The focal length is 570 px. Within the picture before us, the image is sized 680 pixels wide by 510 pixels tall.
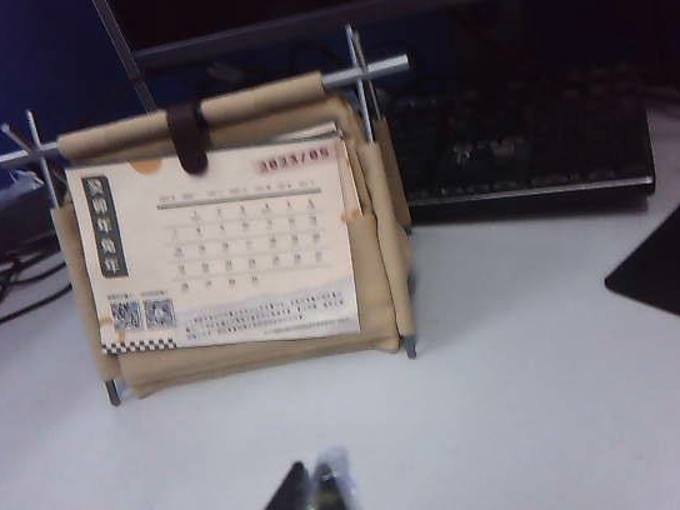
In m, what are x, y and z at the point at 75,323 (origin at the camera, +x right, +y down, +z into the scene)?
(-0.206, 0.053, 0.455)

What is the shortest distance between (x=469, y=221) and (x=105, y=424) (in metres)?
0.275

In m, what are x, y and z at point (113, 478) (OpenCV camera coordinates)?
(-0.121, 0.119, 0.313)

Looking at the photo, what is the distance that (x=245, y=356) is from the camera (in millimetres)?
346

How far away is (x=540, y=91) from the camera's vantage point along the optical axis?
45.7 centimetres

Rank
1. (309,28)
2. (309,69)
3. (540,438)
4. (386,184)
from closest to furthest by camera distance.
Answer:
1. (540,438)
2. (386,184)
3. (309,28)
4. (309,69)

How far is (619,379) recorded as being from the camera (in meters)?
0.269

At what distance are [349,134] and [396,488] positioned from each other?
0.178 m

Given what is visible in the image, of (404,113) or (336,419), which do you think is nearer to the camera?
(336,419)

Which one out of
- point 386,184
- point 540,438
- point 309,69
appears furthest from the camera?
point 309,69

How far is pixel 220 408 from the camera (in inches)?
13.05

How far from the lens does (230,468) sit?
294 mm

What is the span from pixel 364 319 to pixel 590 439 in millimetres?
131

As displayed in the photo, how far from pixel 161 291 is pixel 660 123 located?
403mm

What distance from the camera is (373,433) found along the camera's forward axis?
28.6 centimetres

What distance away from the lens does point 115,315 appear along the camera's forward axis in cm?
34.9

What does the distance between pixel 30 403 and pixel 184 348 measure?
0.124 meters

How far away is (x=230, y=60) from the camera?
61.0 centimetres

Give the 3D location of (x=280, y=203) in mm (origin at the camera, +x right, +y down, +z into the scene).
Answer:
(-33, -29, 316)

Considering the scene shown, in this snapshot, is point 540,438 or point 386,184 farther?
point 386,184

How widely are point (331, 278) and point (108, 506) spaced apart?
0.163 meters

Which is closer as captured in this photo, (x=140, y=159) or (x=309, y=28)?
(x=140, y=159)

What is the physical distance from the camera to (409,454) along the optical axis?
0.883 feet
